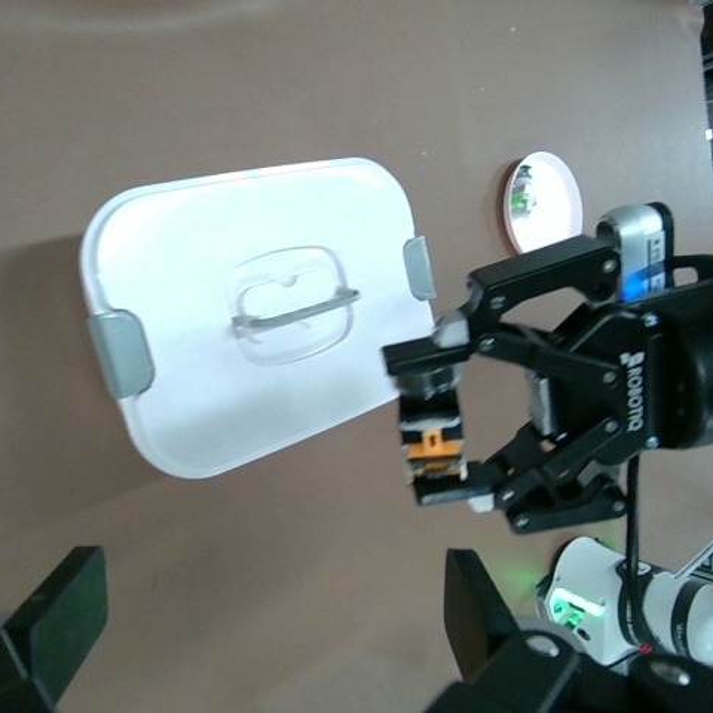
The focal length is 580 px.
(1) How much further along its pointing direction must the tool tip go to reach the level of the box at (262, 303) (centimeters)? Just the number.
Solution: 34.1
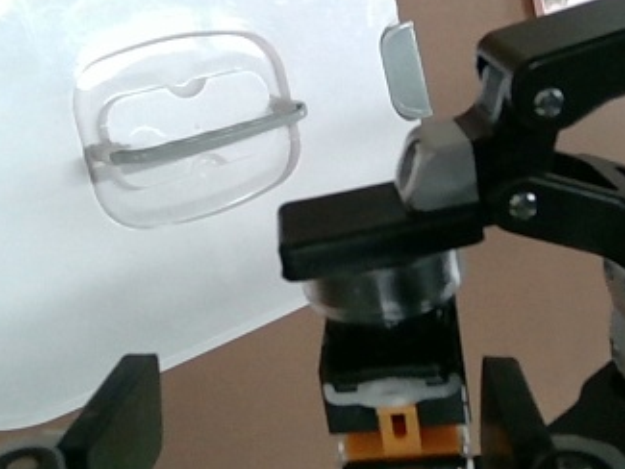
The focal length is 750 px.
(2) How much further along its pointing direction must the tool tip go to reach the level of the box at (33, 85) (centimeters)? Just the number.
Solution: 19.3
